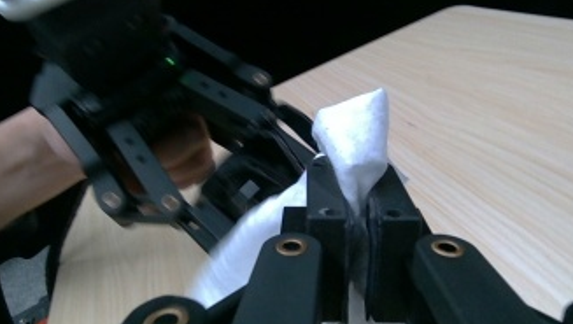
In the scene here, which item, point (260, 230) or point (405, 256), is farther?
point (260, 230)

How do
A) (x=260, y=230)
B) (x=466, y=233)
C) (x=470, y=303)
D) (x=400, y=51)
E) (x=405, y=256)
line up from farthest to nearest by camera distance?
(x=400, y=51) → (x=466, y=233) → (x=260, y=230) → (x=405, y=256) → (x=470, y=303)

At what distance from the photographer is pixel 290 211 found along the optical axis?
89mm

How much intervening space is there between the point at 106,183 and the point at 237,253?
0.232 feet

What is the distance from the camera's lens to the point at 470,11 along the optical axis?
53.7 cm

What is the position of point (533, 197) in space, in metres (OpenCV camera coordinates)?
(0.164, 0.023, 0.242)

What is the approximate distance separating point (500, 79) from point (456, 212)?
7.49 inches

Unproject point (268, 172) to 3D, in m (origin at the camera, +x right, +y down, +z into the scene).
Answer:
(-0.007, 0.005, 0.167)

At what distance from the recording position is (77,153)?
0.155 meters

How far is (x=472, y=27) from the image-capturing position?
1.609 ft

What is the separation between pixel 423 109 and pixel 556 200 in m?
0.159

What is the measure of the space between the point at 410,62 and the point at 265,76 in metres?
0.337

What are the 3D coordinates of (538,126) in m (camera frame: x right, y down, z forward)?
(0.203, -0.028, 0.293)

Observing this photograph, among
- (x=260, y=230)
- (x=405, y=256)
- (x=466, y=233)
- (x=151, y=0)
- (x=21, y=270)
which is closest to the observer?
(x=405, y=256)

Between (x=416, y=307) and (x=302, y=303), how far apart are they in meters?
0.028

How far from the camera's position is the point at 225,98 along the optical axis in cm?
17.0

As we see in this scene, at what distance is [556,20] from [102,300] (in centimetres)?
55.3

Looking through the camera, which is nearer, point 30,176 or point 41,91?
point 41,91

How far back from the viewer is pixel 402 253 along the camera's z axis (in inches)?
2.88

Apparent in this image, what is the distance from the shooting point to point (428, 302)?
6.1 centimetres

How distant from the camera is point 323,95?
1.520ft

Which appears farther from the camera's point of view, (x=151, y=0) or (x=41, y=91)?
(x=41, y=91)

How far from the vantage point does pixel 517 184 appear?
0.836 ft
